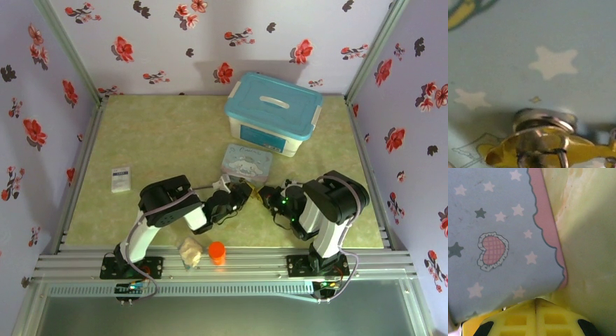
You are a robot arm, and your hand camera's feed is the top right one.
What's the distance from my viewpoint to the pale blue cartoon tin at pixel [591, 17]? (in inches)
1.5 in.

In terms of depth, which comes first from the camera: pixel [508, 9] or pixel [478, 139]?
Pixel [508, 9].

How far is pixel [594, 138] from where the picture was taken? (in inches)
2.4 in.

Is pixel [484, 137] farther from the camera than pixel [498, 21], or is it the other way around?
Pixel [484, 137].

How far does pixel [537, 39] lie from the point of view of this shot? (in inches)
1.6 in.

